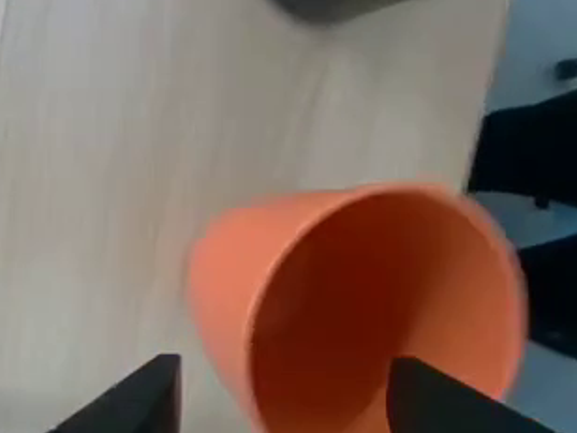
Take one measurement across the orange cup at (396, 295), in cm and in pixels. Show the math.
Physical size ≈ 7.9 cm
Opposite edges: (238, 401), (497, 229)
Size in the image = sqrt((497 - 238)^2 + (401 - 229)^2) = 311 px
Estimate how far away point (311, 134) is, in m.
0.24
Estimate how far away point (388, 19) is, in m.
0.24
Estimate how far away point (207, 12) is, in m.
0.22
